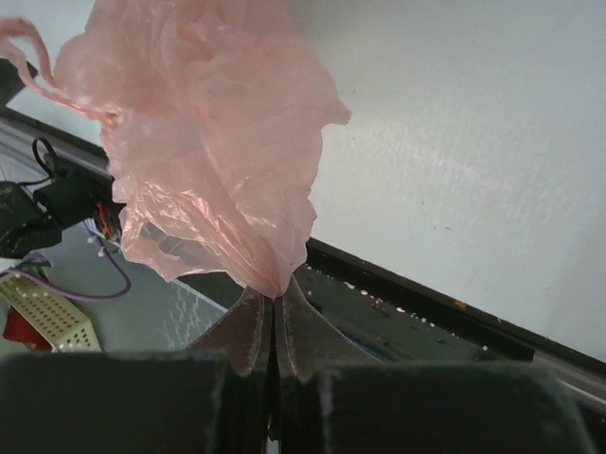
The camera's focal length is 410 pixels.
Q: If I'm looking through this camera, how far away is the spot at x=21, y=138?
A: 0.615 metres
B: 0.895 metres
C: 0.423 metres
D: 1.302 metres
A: A: 0.615 metres
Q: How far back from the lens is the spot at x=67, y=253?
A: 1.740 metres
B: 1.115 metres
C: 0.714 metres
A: C: 0.714 metres
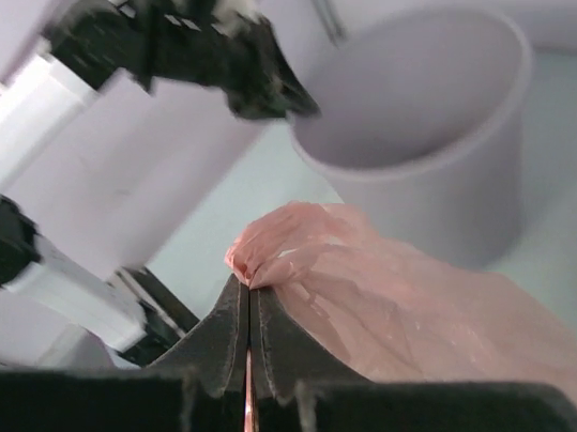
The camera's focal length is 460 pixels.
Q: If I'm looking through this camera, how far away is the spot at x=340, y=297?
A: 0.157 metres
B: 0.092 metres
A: A: 0.157 metres
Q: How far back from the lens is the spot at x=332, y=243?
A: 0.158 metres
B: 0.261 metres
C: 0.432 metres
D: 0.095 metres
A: A: 0.158 metres
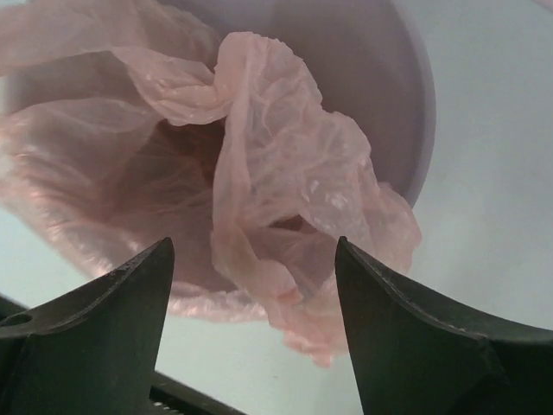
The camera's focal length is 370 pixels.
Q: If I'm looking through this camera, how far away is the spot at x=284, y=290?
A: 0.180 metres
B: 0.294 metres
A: A: 0.180 metres
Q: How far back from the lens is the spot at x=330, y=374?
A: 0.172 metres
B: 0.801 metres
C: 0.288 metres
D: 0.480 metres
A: D: 0.480 metres
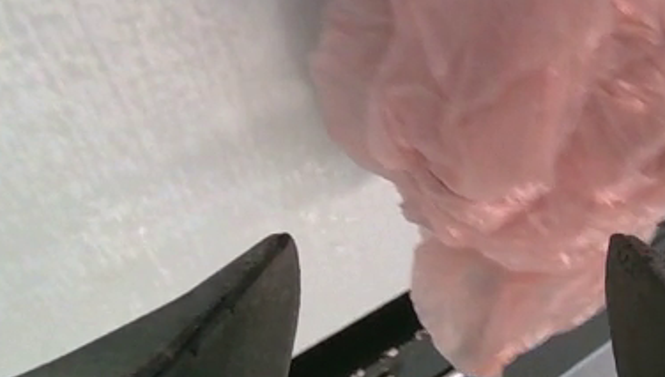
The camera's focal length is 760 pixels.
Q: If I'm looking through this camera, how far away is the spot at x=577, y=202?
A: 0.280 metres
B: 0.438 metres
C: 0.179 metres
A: C: 0.179 metres
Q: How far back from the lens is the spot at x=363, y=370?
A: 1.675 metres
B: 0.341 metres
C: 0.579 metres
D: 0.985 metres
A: B: 0.341 metres
